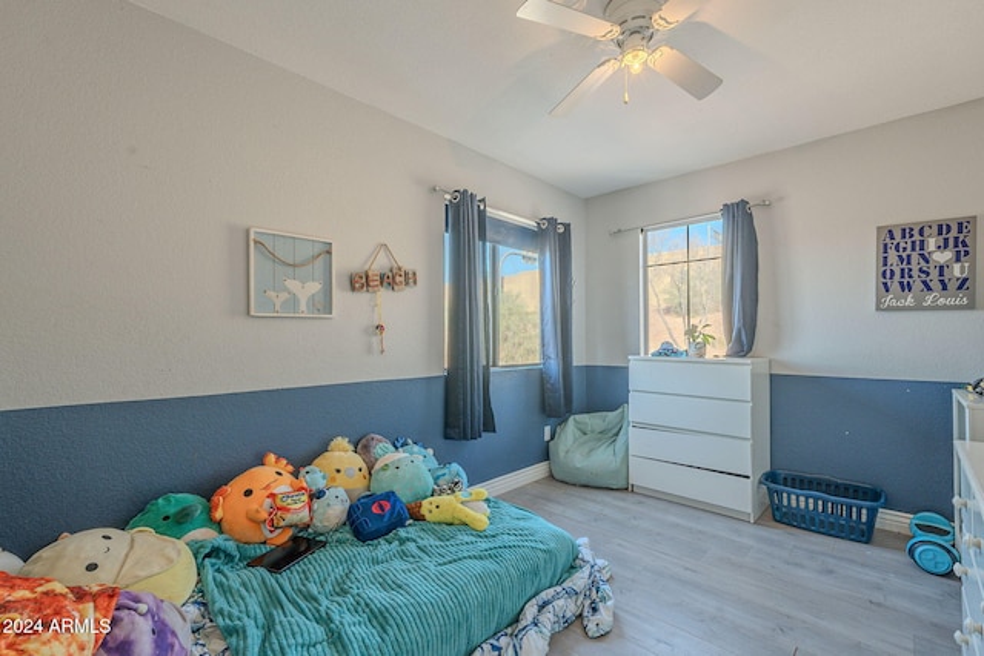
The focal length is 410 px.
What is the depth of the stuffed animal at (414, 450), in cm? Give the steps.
Edges: (396, 438), (439, 465)
Physical size: about 28.4 cm
Size in pixels = sqrt((439 - 396)^2 + (465 - 438)^2) = 51 px
Depth = focal length * physical size / size in pixels = 410 * 28.4 / 51 = 228.3 cm
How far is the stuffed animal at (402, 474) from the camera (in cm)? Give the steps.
Edges: (370, 478), (433, 478)
Physical size: about 31.0 cm
Size in pixels = 433 - 370 = 63 px
Depth = focal length * physical size / size in pixels = 410 * 31.0 / 63 = 201.7 cm
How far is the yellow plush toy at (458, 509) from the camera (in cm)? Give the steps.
Edges: (419, 512), (487, 509)
Physical size: about 31.1 cm
Size in pixels = sqrt((487 - 419)^2 + (512 - 509)^2) = 68 px
Depth = focal length * physical size / size in pixels = 410 * 31.1 / 68 = 187.5 cm
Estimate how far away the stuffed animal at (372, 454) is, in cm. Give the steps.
Edges: (363, 460), (388, 438)
Physical size: about 17.6 cm
Size in pixels = sqrt((388 - 363)^2 + (460 - 438)^2) = 33 px
Depth = focal length * physical size / size in pixels = 410 * 17.6 / 33 = 218.7 cm
